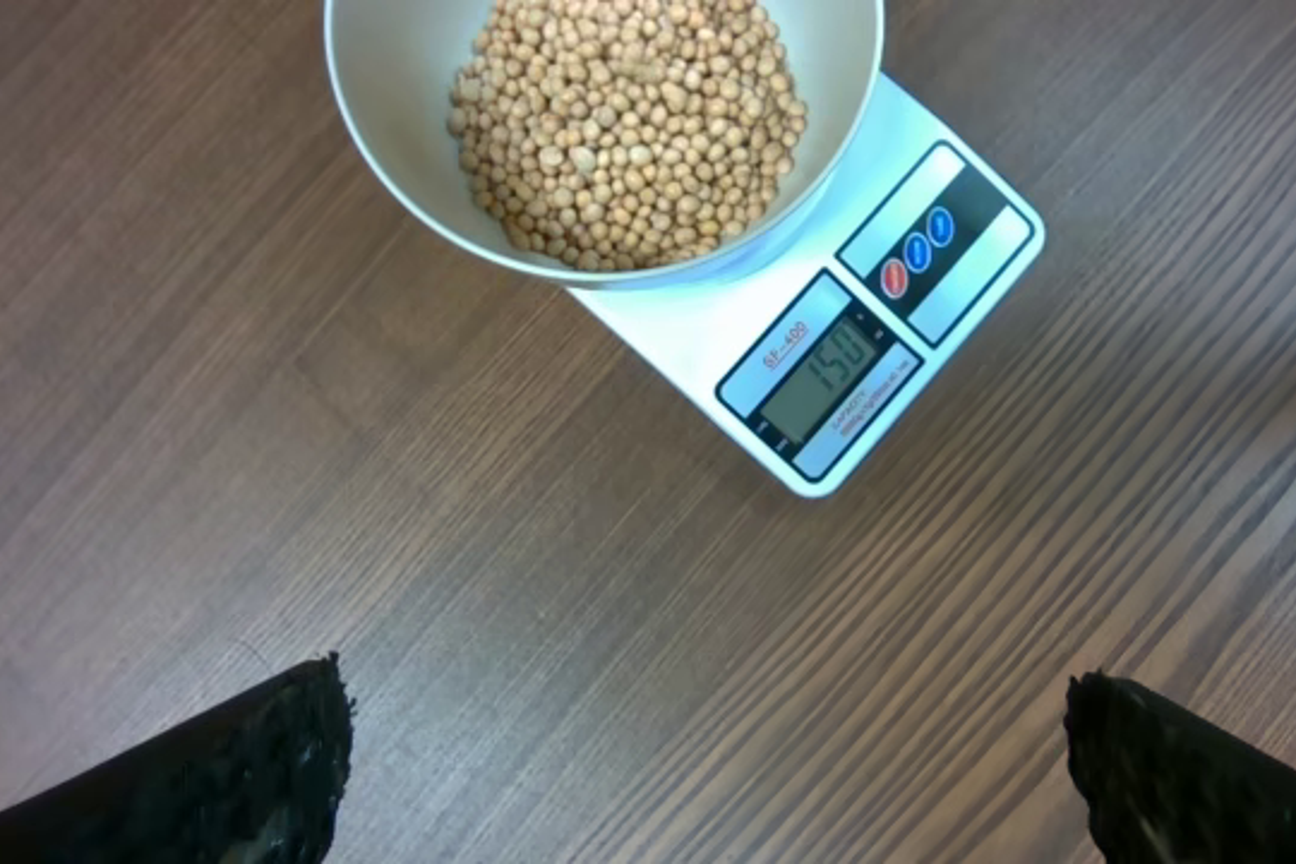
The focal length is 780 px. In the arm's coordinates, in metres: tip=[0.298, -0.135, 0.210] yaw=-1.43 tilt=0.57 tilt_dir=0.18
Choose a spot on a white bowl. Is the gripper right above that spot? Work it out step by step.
White bowl: pixel (399, 39)
Where the gripper would land: (740, 579)
Error right in the picture ≈ -0.112 m
Error up in the picture ≈ 0.179 m
Picture right, in the arm's axes = (cos(yaw), sin(yaw)) = (cos(-1.43), sin(-1.43)) = (0.140, -0.990)
Picture up, in the arm's axes = (-sin(yaw), cos(yaw)) = (0.990, 0.140)
Move = error right * picture right + error up * picture up = -0.112 * (0.140, -0.990) + 0.179 * (0.990, 0.140) = (0.162, 0.136) m
Goal = tip + move = (0.298, -0.135) + (0.162, 0.136) = (0.460, 0.001) m
Length of the move = sqrt(0.162^2 + 0.136^2) = 0.212 m
Lined up (within 0.02 m)? 0.212 >= 0.02, so no
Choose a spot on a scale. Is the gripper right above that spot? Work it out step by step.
Scale: pixel (805, 339)
Where the gripper would land: (740, 579)
Error right in the picture ≈ 0.025 m
Error up in the picture ≈ 0.093 m
Picture right, in the arm's axes = (cos(yaw), sin(yaw)) = (cos(-1.43), sin(-1.43)) = (0.140, -0.990)
Picture up, in the arm's axes = (-sin(yaw), cos(yaw)) = (0.990, 0.140)
Move = error right * picture right + error up * picture up = 0.025 * (0.140, -0.990) + 0.093 * (0.990, 0.140) = (0.096, -0.012) m
Goal = tip + move = (0.298, -0.135) + (0.096, -0.012) = (0.394, -0.147) m
Length of the move = sqrt(0.096^2 + (-0.012)^2) = 0.097 m
Lined up (within 0.02 m)? 0.097 >= 0.02, so no
